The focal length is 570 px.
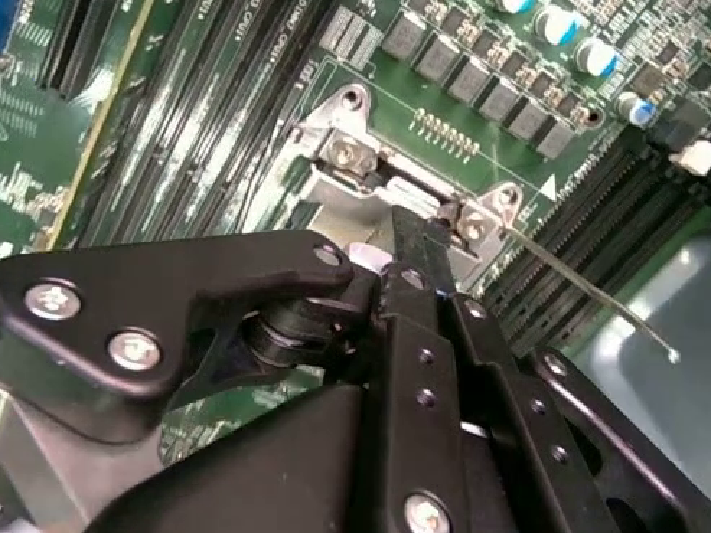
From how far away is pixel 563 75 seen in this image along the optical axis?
15.5 cm

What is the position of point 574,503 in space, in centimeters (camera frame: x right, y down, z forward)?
(2.9, 3.2, 7.5)

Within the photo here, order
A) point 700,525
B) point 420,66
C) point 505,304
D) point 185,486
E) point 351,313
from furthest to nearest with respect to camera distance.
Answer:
1. point 505,304
2. point 420,66
3. point 351,313
4. point 700,525
5. point 185,486

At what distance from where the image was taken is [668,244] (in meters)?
0.18

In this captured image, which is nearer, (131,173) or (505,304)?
(131,173)

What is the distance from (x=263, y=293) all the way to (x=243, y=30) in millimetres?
81

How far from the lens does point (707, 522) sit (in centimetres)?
9.0

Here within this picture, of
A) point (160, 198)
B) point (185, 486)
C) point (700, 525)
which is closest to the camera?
point (185, 486)

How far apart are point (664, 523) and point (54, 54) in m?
0.16

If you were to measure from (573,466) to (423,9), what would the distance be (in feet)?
0.38

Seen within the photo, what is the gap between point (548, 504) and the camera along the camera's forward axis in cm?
7.4

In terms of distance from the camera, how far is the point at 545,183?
0.565 feet

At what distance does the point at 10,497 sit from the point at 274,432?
36 millimetres

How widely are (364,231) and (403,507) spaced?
113 mm

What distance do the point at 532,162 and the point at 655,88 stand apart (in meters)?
0.04

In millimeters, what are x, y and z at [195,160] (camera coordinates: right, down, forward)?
(-45, -30, 163)

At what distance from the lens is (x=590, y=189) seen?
170 mm

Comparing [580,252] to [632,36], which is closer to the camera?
[632,36]

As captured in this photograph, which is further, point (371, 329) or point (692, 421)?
point (692, 421)

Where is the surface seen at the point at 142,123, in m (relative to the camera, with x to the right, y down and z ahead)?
(-0.058, -0.039, 0.156)

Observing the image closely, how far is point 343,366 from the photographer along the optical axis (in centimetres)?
11.4

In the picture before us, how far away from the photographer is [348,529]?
65 mm

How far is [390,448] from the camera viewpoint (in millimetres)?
70
